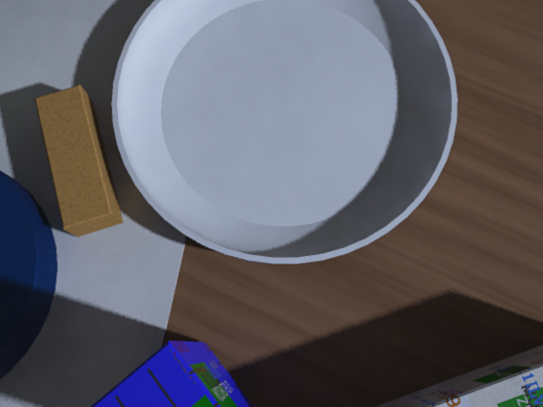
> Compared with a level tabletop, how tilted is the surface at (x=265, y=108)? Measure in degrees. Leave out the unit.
0
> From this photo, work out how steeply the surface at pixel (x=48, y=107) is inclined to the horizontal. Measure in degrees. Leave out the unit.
0
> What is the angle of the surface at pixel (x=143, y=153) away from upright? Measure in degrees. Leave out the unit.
54
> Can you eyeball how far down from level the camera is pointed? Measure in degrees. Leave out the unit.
76
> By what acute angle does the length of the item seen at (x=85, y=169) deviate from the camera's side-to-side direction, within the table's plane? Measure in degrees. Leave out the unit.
72
